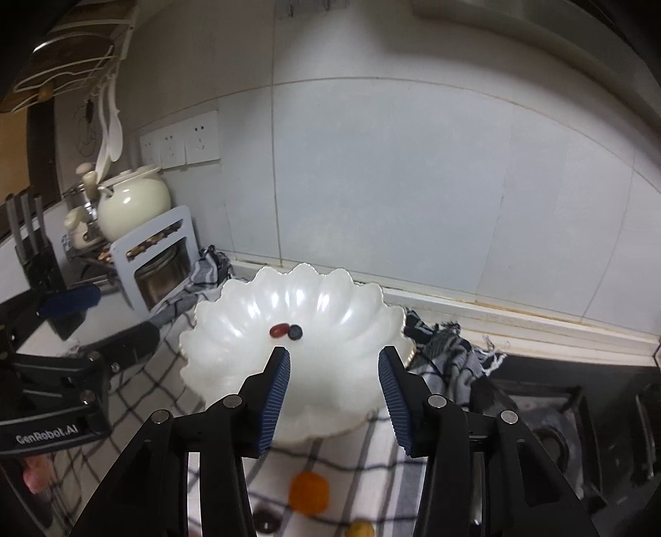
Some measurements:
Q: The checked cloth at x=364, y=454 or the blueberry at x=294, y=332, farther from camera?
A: the blueberry
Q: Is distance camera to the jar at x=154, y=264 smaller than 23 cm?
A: no
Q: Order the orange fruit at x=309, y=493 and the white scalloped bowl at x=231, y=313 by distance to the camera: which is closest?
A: the orange fruit
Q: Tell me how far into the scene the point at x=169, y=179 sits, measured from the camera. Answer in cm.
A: 42.2 cm
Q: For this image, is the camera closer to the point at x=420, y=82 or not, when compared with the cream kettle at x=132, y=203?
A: yes
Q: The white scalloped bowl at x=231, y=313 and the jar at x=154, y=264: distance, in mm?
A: 189 mm
